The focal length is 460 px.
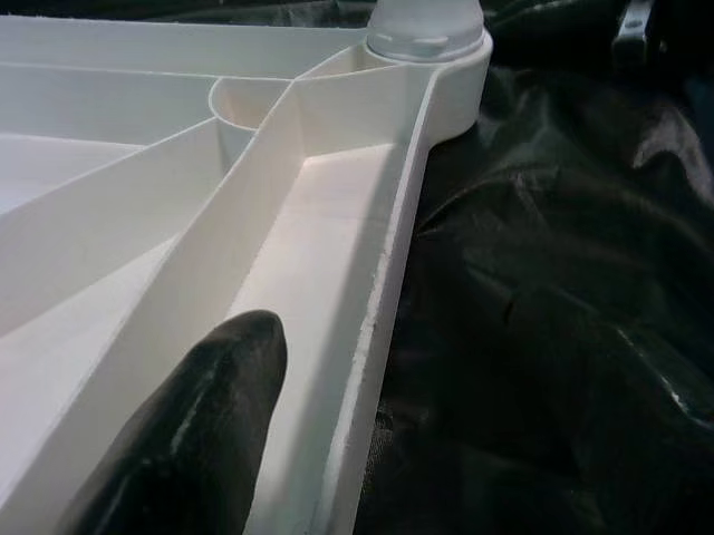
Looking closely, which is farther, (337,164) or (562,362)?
(337,164)

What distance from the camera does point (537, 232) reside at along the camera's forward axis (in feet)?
0.60

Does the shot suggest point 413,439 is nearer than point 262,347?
No

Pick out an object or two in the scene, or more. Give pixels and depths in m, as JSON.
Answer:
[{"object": "corner leg socket", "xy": [430, 50], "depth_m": 0.222}]

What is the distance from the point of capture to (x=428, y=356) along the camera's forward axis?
145mm

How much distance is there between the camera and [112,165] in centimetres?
17.8

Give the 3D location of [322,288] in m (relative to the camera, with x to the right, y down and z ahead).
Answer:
(-0.015, 0.008, 0.173)

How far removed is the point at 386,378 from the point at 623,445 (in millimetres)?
77

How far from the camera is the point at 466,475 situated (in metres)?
0.12

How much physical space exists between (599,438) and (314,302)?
0.11m

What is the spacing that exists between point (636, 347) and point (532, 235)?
0.397 feet

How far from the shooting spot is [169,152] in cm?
19.7

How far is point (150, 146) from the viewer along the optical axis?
19.0 cm

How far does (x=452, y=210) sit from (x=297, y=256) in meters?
0.07

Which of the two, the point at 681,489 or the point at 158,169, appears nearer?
the point at 681,489

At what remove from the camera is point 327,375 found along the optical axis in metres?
0.14

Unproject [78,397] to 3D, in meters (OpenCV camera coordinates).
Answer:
(-0.063, 0.029, 0.099)

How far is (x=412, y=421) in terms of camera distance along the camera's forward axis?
128 millimetres
